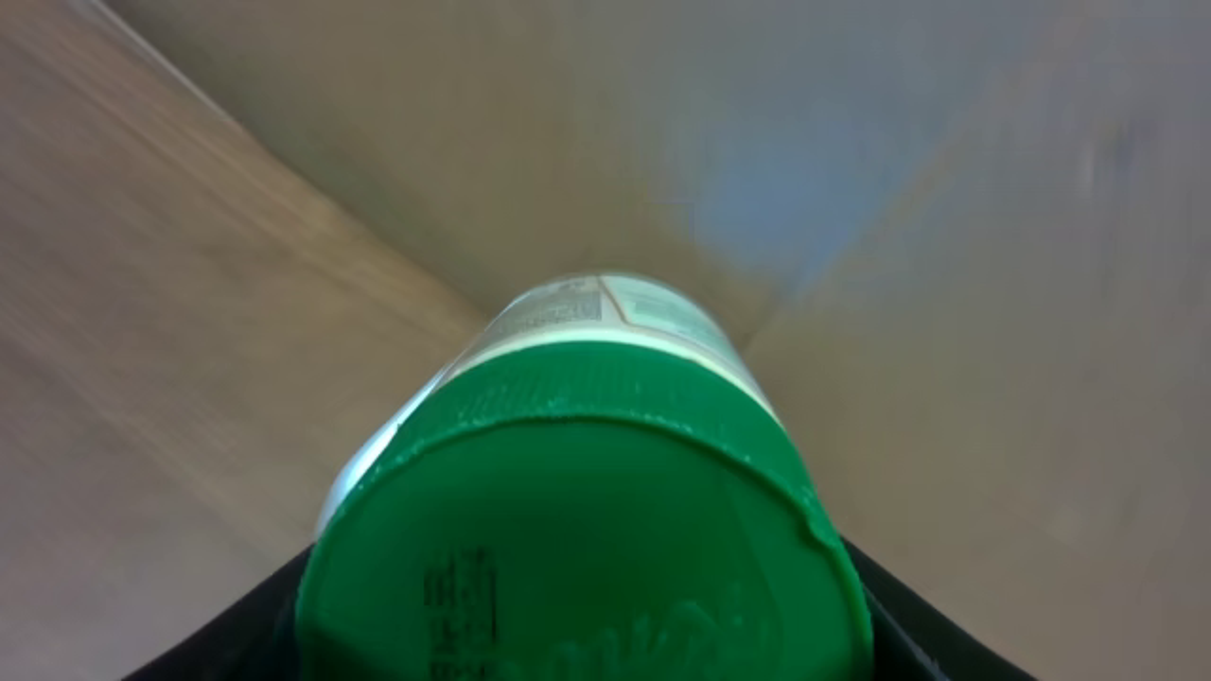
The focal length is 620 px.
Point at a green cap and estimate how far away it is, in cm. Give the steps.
Location: (578, 536)
Edges: (337, 510), (822, 510)
Size in pixels = 822 − 337 = 485 px
Real size ≈ 5.0 cm
Depth = focal length × real size / size in pixels = 620 × 5.0 / 485 = 6.4 cm
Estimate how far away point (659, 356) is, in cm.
7.9
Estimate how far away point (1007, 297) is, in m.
0.217
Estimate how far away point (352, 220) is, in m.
0.364
